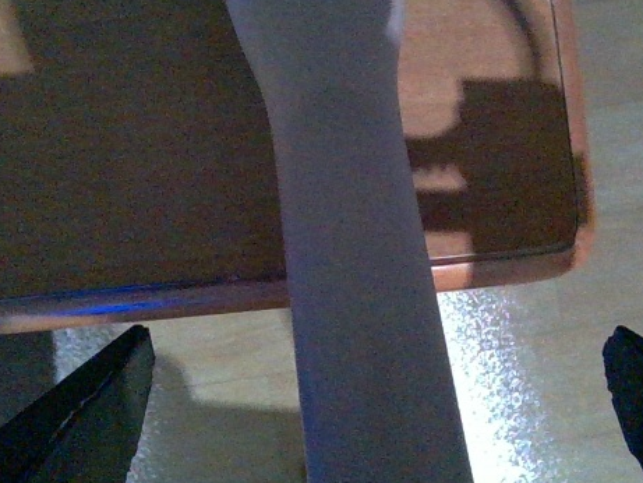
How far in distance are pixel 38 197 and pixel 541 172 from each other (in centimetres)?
14.2

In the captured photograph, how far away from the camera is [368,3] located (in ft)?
0.336

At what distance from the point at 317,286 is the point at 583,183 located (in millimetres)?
95

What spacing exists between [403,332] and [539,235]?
0.079 m

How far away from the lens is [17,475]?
6.7 centimetres

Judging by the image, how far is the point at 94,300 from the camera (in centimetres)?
15.8

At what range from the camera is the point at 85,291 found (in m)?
0.158

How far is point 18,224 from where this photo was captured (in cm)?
16.0

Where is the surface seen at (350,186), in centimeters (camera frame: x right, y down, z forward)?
(0.5, -1.0, 9.5)

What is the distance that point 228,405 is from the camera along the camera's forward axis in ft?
2.291

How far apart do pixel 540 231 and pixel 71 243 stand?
13.1cm

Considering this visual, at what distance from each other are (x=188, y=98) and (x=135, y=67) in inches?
0.71

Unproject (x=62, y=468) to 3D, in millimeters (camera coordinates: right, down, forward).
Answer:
(-34, 30, 74)

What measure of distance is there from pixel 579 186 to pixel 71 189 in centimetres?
14.2

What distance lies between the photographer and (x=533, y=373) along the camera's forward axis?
670 millimetres

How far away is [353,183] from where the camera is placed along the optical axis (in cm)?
9.6

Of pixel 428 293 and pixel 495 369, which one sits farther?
pixel 495 369

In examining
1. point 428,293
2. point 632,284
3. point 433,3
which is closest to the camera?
point 428,293

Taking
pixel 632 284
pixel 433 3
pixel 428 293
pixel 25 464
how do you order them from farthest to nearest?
pixel 632 284
pixel 433 3
pixel 428 293
pixel 25 464

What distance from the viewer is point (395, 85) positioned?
0.107m

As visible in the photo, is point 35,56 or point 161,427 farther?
point 161,427

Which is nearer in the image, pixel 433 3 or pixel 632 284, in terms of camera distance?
pixel 433 3

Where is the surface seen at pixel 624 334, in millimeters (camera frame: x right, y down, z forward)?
(53, 16, 97)
